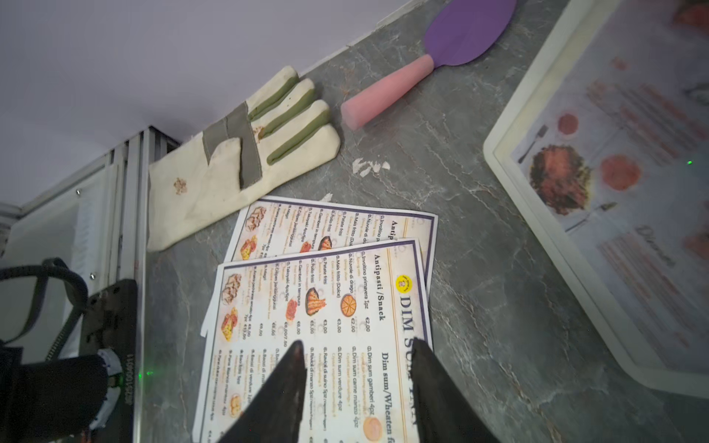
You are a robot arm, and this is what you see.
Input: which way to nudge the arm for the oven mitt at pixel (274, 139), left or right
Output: Left
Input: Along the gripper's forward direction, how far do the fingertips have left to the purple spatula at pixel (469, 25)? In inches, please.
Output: 9.0 inches
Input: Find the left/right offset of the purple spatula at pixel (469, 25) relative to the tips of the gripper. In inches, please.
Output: Right by 4.2 inches
